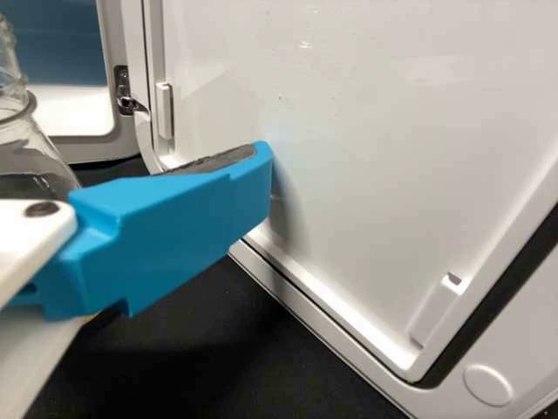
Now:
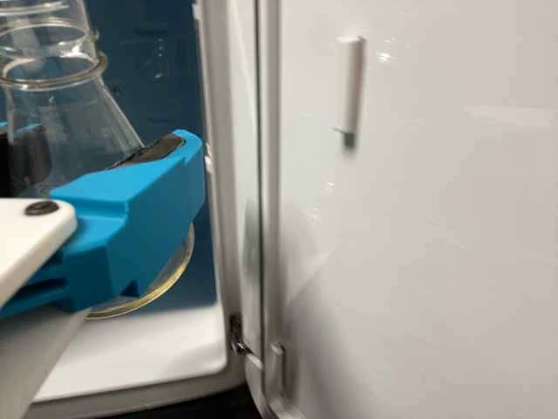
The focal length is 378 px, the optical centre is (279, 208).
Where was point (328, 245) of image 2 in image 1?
out of view
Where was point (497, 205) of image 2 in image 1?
out of view
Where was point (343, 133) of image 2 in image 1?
out of view
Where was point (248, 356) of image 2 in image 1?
[137, 113]
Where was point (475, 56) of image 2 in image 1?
out of view
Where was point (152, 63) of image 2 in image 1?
out of view
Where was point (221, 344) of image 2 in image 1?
[116, 115]
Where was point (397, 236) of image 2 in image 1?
out of view
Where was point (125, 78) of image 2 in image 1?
out of view
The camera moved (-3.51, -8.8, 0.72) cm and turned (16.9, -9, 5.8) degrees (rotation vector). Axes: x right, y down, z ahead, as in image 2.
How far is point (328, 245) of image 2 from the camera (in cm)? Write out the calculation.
Match in image 1: out of view, so can't triangulate
Depth by eye ≈ 18.2 cm
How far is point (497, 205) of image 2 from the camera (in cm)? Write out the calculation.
Match in image 1: out of view, so can't triangulate
Depth by eye ≈ 11.3 cm
